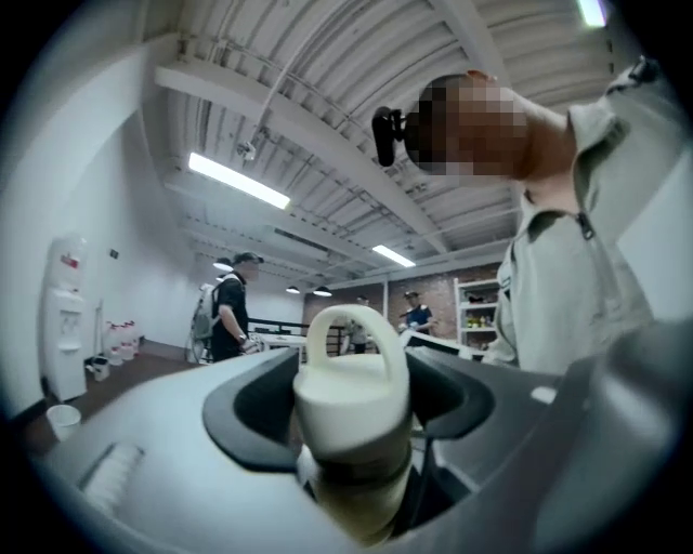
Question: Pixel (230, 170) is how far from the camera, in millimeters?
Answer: 1193 millimeters

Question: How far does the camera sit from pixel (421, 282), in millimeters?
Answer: 3716 millimeters

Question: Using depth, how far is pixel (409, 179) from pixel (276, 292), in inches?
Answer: 193.0 inches

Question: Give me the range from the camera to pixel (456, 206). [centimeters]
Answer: 217.8 centimeters

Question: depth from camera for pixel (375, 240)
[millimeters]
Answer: 3555 millimeters

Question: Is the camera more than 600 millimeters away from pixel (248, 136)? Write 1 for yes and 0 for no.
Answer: 1

